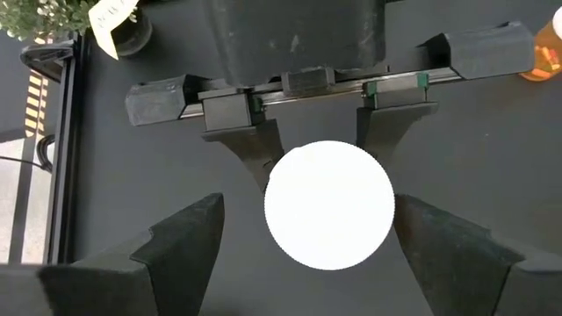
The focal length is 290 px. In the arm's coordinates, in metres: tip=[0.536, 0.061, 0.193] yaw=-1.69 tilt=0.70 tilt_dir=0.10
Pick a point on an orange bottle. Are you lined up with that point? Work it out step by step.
Orange bottle: at (549, 36)
Spot straight below the gripper: (309, 210)
Gap right in the image ≈ 0.202 m
Gap up in the image ≈ 0.163 m
Image right, in the arm's axes = (cos(yaw), sin(yaw)) = (cos(-1.69), sin(-1.69)) = (-0.119, -0.993)
Image up, in the arm's axes = (-sin(yaw), cos(yaw)) = (0.993, -0.119)
Move = gap right × image right + gap up × image up = 0.202 × (-0.119, -0.993) + 0.163 × (0.993, -0.119) = (0.138, -0.220) m
Goal = tip + move = (0.536, 0.061) + (0.138, -0.220) = (0.674, -0.159) m
Distance to move = √(0.138² + (-0.220)²) = 0.260 m
Lined up (within 0.02 m)? 0.260 ≥ 0.02, so no
